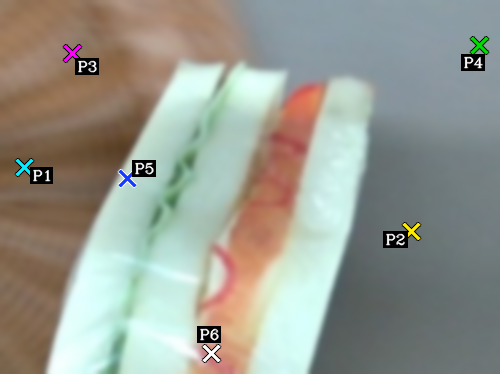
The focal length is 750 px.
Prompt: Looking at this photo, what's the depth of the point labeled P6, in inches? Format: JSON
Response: {"estimate_in": 4.8}

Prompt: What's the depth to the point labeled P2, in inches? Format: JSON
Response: {"estimate_in": 11.4}

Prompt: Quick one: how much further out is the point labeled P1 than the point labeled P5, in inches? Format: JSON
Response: {"estimate_in": 4.8}

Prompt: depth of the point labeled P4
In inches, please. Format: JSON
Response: {"estimate_in": 10.9}

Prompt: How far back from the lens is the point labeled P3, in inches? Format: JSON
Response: {"estimate_in": 10.4}

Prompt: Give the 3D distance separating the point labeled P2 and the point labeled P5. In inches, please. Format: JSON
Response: {"estimate_in": 6.5}

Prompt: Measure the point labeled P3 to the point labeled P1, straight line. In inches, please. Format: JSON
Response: {"estimate_in": 1.8}

